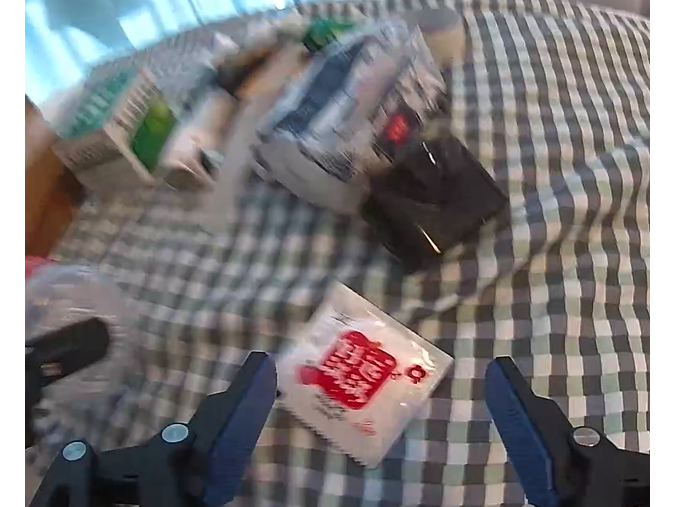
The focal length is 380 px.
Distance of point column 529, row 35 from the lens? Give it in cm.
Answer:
26.0 cm
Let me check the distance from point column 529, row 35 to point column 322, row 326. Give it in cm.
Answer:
30.0 cm
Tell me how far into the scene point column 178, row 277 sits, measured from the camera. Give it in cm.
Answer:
23.3 cm
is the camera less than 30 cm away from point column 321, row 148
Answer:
Yep
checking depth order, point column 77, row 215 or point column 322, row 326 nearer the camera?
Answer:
Point column 322, row 326
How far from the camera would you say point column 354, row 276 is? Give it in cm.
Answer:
19.6 cm
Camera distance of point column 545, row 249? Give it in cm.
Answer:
18.1 cm
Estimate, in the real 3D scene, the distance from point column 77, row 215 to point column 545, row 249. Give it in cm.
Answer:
40.7 cm
